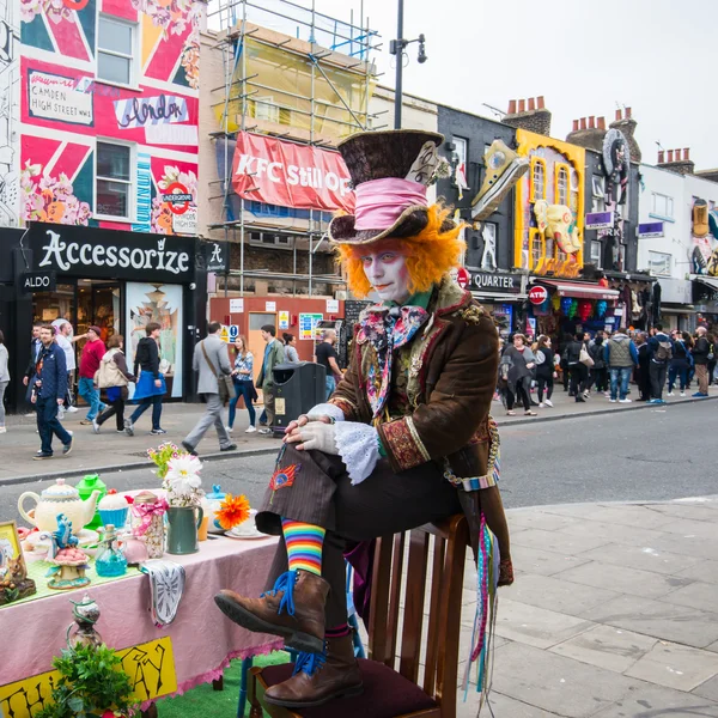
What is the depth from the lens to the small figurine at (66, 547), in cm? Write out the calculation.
Edge pixels: (63, 513), (59, 590)
Physical size parallel to the image plane ~ 26.4 cm
Apparent size = sqrt((63 - 59)**2 + (590 - 513)**2) = 77 px
Focal length ~ 790 px
Distance from the camera = focal length * physical size / apparent size = 790 * 26.4 / 77 = 270.9 cm
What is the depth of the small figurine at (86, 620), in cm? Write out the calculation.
Edge pixels: (85, 594), (85, 645)
Physical size parallel to the image plane ~ 16.2 cm
Apparent size = 645 - 594 = 51 px
Distance from the camera = focal length * physical size / apparent size = 790 * 16.2 / 51 = 250.9 cm
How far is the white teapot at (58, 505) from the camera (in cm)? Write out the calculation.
Edge pixels: (17, 506), (97, 506)
Physical size parallel to the image plane ~ 31.2 cm
Apparent size = 97 - 17 = 80 px
Distance from the camera = focal length * physical size / apparent size = 790 * 31.2 / 80 = 308.1 cm
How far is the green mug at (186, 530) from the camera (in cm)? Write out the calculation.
Edge pixels: (184, 506), (184, 554)
Physical size parallel to the image plane ~ 18.4 cm
Apparent size = 554 - 506 = 48 px
Distance from the camera = focal length * physical size / apparent size = 790 * 18.4 / 48 = 302.8 cm
